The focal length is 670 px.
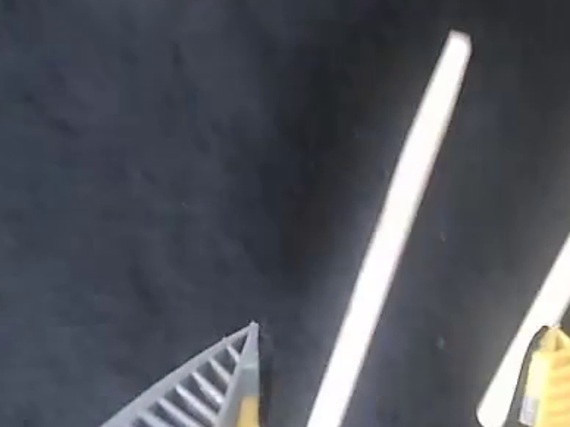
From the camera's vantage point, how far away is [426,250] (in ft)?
0.448

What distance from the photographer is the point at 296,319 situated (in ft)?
0.483

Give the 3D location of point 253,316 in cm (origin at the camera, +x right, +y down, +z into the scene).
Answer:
(-0.7, 2.3, 15.0)

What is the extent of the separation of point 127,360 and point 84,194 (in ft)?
0.132

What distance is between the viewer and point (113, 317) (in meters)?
0.160

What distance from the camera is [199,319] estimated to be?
15.4 cm

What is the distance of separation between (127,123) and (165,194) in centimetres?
1.7

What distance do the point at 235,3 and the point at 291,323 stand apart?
0.069 meters

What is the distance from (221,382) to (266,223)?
0.044 metres

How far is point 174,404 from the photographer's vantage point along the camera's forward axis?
10.4cm

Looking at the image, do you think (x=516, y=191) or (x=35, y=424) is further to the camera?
(x=35, y=424)

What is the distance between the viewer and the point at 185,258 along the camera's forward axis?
15.3cm

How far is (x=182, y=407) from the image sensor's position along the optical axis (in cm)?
10.3

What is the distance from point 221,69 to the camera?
0.470 ft

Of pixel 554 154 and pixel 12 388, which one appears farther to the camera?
pixel 12 388

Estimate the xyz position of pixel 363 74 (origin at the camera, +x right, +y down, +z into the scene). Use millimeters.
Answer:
(16, -28, 135)

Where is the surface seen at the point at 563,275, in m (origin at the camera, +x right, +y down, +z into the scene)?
(0.056, 0.012, 0.130)

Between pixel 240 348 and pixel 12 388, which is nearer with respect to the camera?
pixel 240 348

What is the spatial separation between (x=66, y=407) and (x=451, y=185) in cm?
10.9

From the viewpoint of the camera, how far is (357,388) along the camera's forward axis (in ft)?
0.479

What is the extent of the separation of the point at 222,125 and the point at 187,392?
61 millimetres
